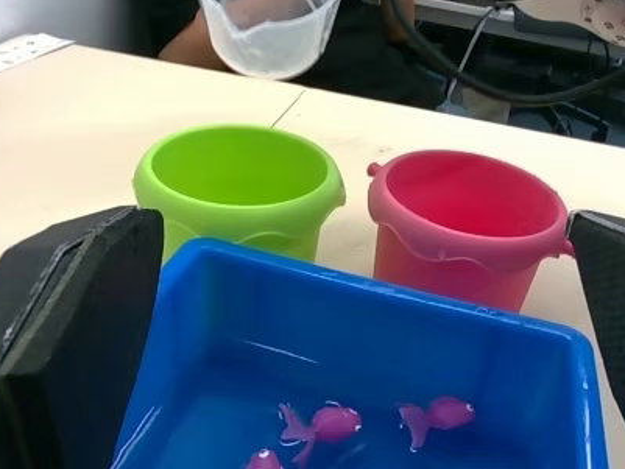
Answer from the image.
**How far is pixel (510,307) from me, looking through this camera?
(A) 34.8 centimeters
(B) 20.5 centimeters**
(A)

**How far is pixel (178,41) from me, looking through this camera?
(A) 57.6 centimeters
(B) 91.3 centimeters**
(B)

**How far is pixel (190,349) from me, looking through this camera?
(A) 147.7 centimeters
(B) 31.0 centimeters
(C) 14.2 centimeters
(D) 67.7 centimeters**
(B)

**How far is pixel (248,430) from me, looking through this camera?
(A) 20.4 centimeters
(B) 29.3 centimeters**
(B)

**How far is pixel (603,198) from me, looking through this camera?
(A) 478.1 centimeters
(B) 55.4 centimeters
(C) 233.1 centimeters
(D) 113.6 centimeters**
(B)

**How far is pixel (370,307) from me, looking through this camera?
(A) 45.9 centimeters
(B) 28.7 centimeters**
(B)

